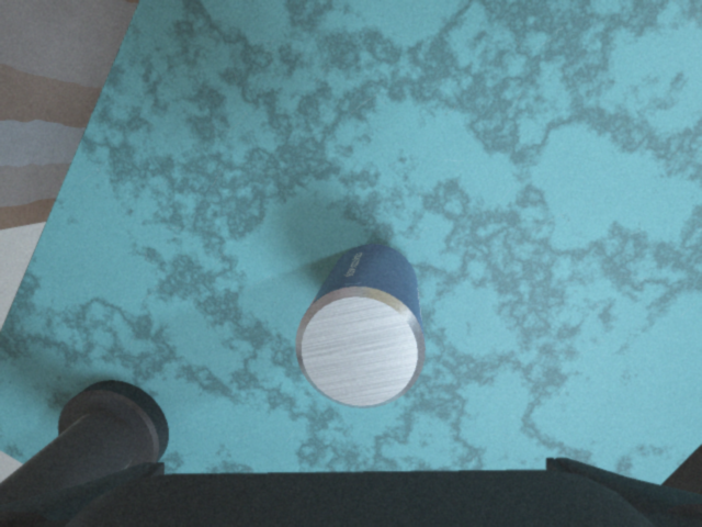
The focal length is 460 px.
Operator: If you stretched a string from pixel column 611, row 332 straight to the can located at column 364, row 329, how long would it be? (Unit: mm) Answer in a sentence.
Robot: The straight-line distance between pixel column 611, row 332 and the can located at column 364, row 329 is 215 millimetres.
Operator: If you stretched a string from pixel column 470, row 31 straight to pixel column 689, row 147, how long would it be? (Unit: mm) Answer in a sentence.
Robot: The straight-line distance between pixel column 470, row 31 and pixel column 689, row 147 is 163 millimetres.
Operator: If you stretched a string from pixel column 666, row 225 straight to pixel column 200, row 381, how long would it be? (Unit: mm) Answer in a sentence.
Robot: The straight-line distance between pixel column 666, row 225 and pixel column 200, row 381 is 370 millimetres.
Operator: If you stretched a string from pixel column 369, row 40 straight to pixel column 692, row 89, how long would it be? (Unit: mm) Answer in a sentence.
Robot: The straight-line distance between pixel column 369, row 40 and pixel column 692, row 89 is 211 millimetres.
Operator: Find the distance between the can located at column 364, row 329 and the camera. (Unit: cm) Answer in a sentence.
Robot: The z-distance from the camera to the can located at column 364, row 329 is 22.3 centimetres.
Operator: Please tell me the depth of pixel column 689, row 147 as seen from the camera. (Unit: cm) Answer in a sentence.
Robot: The camera sees pixel column 689, row 147 at a depth of 29.9 centimetres.
